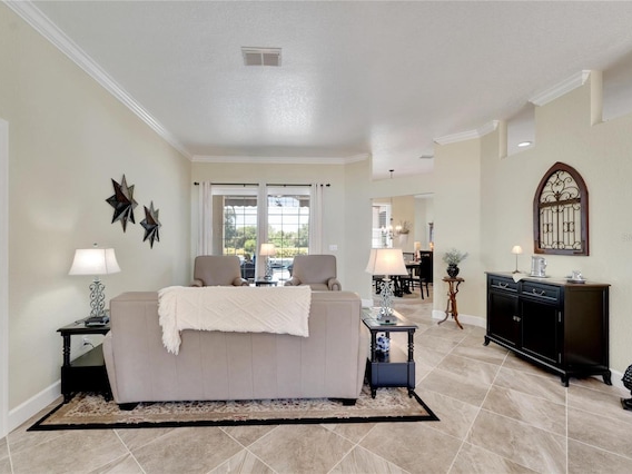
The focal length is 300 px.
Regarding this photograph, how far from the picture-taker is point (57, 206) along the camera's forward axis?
2.43 metres

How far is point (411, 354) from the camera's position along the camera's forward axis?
2.59 meters

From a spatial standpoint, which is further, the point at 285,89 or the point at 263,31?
the point at 285,89

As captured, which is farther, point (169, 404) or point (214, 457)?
point (169, 404)

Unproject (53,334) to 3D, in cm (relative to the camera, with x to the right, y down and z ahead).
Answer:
(-216, 80, 240)

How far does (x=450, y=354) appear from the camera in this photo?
3586mm

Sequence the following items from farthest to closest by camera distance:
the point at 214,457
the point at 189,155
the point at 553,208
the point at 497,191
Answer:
the point at 189,155
the point at 497,191
the point at 553,208
the point at 214,457

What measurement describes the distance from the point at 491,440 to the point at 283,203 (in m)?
4.96

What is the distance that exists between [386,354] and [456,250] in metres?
2.75

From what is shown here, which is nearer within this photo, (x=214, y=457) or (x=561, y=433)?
(x=214, y=457)

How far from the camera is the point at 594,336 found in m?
2.91

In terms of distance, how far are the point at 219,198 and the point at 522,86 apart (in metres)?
5.09

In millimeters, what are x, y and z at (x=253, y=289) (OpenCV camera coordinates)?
(-474, 396, 2239)

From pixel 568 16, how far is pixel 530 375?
123 inches

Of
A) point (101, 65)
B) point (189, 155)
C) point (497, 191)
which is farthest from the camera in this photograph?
point (189, 155)

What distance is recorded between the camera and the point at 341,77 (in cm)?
308

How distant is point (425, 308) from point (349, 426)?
4317 millimetres

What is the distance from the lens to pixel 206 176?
6.02 meters

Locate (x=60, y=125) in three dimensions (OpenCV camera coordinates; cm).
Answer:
(-215, -94, 246)

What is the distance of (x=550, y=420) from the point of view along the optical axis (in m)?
2.30

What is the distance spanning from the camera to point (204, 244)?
19.5 feet

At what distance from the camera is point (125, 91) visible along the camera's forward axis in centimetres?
329

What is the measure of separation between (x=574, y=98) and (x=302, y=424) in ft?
13.5
